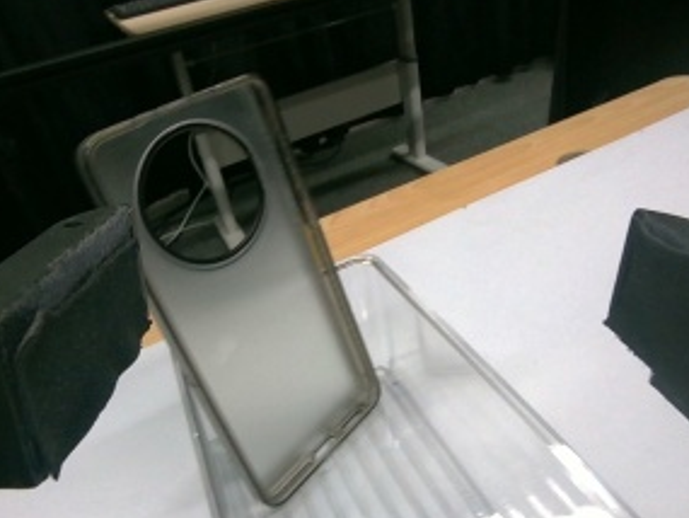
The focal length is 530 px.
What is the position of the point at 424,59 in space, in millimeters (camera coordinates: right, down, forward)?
(348, -871, 2277)

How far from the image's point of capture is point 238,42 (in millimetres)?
1676

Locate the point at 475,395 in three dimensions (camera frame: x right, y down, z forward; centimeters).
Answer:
(6.4, 6.7, 25.7)

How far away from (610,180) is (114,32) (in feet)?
5.840

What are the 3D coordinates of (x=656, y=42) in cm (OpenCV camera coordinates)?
(76.0, -52.7, 126.7)

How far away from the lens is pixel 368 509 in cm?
22.1

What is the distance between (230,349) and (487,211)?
260mm

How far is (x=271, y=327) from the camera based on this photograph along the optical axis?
0.222 meters

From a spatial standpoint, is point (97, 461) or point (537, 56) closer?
point (97, 461)

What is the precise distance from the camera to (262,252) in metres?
0.216

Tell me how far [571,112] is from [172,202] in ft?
4.853

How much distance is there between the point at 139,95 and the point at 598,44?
1.308 metres

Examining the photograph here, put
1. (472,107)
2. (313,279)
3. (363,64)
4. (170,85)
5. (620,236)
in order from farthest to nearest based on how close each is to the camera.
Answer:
(472,107), (363,64), (170,85), (620,236), (313,279)

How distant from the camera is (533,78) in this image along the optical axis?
2.512 m

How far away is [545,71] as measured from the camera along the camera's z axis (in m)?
2.573

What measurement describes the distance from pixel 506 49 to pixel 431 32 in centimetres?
43.6

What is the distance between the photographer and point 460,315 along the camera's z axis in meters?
0.314

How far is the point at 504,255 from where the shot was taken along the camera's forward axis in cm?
35.6

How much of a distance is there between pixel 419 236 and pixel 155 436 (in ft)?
0.732

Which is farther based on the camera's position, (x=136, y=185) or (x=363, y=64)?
(x=363, y=64)

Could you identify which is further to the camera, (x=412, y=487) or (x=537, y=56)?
(x=537, y=56)

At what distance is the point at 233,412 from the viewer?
8.23 inches

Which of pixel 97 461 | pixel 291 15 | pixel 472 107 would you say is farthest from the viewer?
pixel 472 107
